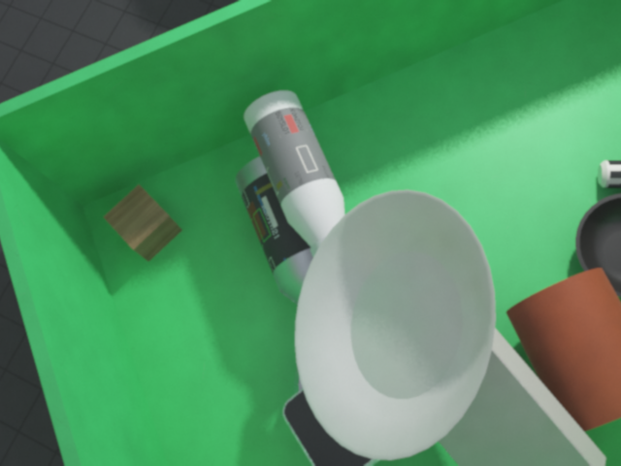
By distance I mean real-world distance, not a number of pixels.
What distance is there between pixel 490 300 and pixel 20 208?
30.6 cm

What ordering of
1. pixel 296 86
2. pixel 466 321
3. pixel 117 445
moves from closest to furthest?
pixel 466 321 < pixel 117 445 < pixel 296 86

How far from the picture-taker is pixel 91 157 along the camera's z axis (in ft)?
1.928

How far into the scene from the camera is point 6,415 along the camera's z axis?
613 mm

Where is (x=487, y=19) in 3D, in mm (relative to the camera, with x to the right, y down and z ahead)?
(147, -177, 637)

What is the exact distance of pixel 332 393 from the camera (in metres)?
0.497

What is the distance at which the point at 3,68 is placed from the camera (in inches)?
27.83

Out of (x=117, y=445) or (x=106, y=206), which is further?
(x=106, y=206)

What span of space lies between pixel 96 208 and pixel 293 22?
0.245 meters

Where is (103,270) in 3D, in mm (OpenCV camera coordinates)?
(-172, 31, 633)

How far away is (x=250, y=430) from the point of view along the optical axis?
585 mm

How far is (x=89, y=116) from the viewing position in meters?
0.536

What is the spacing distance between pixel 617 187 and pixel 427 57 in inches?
7.45

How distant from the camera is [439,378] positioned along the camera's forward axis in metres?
0.449

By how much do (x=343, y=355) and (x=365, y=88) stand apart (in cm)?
25.4

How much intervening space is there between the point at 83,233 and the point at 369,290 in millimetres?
256

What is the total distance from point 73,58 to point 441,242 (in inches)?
16.45

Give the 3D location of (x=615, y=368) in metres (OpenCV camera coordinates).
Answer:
(0.191, 0.085, 0.482)

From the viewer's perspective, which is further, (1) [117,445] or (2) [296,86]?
(2) [296,86]

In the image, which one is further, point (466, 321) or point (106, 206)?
point (106, 206)

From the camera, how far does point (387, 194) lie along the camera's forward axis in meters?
0.484

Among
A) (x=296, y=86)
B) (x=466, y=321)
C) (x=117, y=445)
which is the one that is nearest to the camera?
(x=466, y=321)

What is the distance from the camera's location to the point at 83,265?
1.922ft
